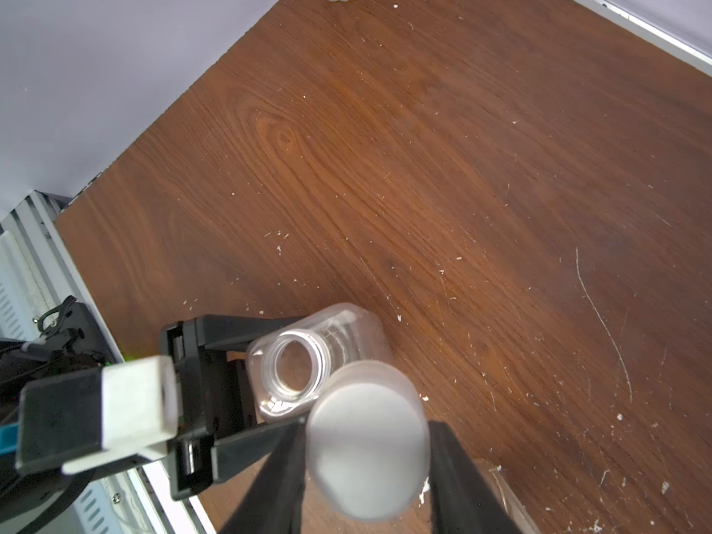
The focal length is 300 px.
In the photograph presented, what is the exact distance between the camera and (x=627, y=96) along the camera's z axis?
0.354m

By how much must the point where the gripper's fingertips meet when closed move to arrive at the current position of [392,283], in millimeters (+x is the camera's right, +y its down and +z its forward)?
(42, -34, 241)

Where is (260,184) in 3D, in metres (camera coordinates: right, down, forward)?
(-0.124, -0.101, 0.391)

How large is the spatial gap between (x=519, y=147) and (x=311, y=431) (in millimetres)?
380

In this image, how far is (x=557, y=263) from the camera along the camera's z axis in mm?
318

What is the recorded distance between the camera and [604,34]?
1.233 ft

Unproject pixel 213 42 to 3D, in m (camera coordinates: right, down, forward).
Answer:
(-0.223, -0.328, 0.469)

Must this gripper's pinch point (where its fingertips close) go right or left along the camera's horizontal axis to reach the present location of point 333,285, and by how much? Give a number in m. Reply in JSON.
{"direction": "left", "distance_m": 0.025}

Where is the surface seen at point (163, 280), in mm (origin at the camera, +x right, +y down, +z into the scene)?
(-244, 16, 379)

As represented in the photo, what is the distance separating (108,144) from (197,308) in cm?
31.2

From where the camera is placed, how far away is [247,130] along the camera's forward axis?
41.5 cm

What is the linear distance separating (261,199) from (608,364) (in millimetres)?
415

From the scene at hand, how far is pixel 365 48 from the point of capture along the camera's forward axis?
42.1 cm

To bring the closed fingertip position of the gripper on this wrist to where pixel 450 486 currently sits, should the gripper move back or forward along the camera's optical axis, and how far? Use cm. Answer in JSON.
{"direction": "back", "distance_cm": 2.4}

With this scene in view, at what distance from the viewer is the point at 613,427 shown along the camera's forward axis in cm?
27.7

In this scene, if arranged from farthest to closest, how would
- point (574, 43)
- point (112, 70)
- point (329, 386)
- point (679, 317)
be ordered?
point (112, 70) > point (574, 43) > point (679, 317) > point (329, 386)

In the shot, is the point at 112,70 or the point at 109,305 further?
the point at 112,70

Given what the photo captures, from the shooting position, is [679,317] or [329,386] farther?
[679,317]

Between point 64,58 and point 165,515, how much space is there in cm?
52.9

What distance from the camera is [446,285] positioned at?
32.8 centimetres

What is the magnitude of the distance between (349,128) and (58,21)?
14.17 inches

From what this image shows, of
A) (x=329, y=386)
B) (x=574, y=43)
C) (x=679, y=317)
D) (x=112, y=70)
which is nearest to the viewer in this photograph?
(x=329, y=386)

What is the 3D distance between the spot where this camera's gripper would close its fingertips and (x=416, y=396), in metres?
0.023

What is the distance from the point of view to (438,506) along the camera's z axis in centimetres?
8.0

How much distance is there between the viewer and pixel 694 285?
298mm

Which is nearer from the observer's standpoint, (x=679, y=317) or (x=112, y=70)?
(x=679, y=317)

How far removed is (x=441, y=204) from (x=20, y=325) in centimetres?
56.5
